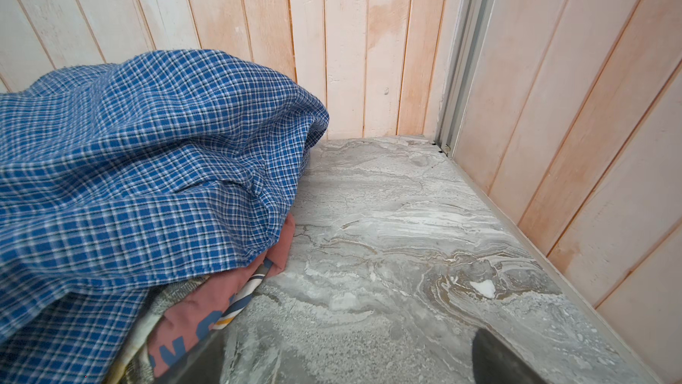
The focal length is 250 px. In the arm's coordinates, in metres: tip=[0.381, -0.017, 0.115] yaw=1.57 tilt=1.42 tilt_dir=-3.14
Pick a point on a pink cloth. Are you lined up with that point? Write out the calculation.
Pink cloth: at (188, 319)
Where the gripper would land if it went straight down: below the image
Offset right in the image: about -0.104 m
Offset up in the image: about 0.047 m
Image right, in the arm's axes = (cos(yaw), sin(yaw)) = (cos(1.57), sin(1.57)) = (0.001, 1.000)
Image up, in the arm's axes = (-sin(yaw), cos(yaw)) = (-1.000, 0.001)
Move = offset right * image right + offset up * image up = -0.104 * (0.001, 1.000) + 0.047 * (-1.000, 0.001) = (-0.047, -0.104) m
Goal = tip + move = (0.381, -0.017) + (-0.047, -0.104) = (0.334, -0.121) m
Length of the move = sqrt((-0.047)^2 + (-0.104)^2) = 0.114 m
Lined up (within 0.02 m)? 0.114 >= 0.02, so no
